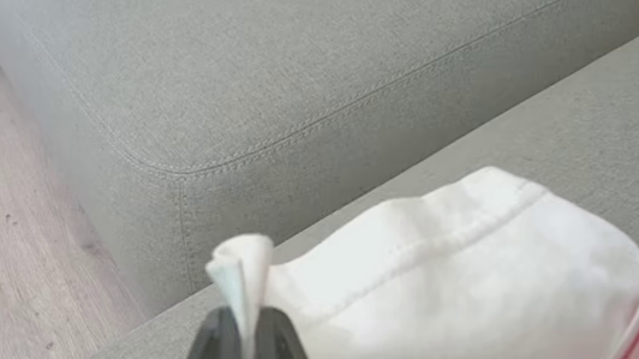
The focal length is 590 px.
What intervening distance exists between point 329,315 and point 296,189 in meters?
0.348

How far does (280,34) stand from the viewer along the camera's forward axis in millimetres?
538

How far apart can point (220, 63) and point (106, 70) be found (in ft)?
0.423

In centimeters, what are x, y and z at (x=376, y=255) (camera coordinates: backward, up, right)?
(-13.1, -1.7, 1.2)

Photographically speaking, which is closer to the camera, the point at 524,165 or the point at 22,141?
the point at 524,165

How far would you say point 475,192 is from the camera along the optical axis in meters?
0.156

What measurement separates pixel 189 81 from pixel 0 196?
0.734 metres

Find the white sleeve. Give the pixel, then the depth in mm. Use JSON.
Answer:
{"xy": [471, 300], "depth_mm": 134}

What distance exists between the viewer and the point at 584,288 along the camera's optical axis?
0.147 metres

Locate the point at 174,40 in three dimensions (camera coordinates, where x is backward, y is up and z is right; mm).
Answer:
(-564, 129, -136)

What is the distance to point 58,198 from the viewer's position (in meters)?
1.013

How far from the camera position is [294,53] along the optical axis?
1.691 ft

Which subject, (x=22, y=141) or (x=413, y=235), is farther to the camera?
(x=22, y=141)

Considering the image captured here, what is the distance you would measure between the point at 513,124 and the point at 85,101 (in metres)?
0.388

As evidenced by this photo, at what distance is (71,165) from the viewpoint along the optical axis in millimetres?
617

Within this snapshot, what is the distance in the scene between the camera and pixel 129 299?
2.630 ft

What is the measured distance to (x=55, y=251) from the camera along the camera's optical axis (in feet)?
2.952

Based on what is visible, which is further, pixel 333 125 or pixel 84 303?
pixel 84 303
